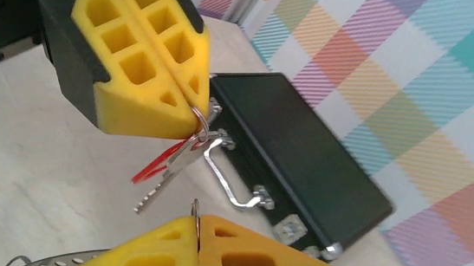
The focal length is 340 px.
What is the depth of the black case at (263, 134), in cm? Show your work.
Actual size ≈ 28.5 cm
Edge pixels: (214, 76), (353, 242)
Apparent size = √((353 - 214)² + (242 - 76)²) = 217 px
Depth = focal length · actual size / apparent size = 340 · 28.5 / 217 = 44.7 cm
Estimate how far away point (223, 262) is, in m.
0.070
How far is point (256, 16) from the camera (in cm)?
87.9
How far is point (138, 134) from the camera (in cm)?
12.9
